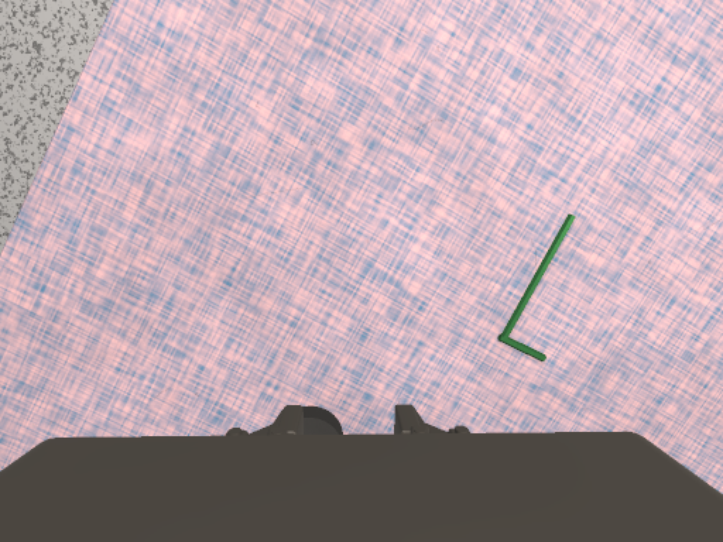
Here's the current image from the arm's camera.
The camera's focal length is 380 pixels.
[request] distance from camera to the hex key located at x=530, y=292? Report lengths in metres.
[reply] 0.214
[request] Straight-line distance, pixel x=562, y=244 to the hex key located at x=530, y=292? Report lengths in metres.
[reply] 0.033
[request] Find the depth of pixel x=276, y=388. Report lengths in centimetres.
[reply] 22.2
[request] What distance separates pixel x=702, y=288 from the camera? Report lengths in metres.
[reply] 0.222
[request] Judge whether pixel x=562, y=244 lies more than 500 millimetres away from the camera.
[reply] No.
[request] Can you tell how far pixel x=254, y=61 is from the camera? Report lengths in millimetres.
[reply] 196
